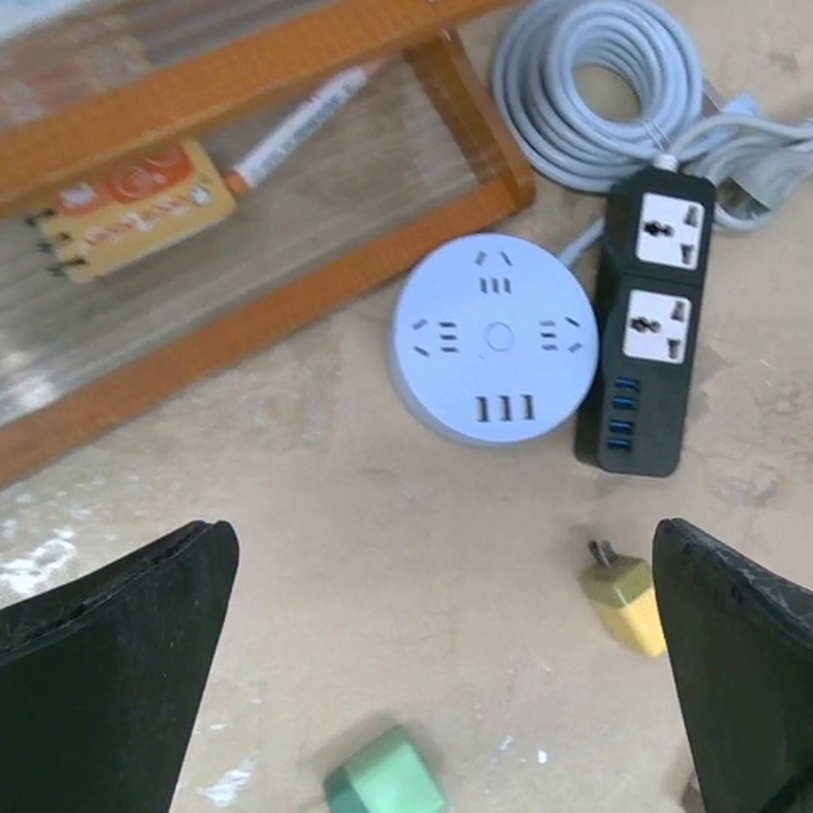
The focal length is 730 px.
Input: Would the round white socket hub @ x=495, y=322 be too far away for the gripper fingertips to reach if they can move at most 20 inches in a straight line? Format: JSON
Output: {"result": false}
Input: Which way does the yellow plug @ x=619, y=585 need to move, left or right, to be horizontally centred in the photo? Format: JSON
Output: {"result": "left"}
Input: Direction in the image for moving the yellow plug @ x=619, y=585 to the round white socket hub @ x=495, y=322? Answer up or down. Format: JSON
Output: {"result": "up"}
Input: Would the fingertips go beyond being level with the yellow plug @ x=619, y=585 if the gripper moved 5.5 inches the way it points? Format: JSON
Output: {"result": true}
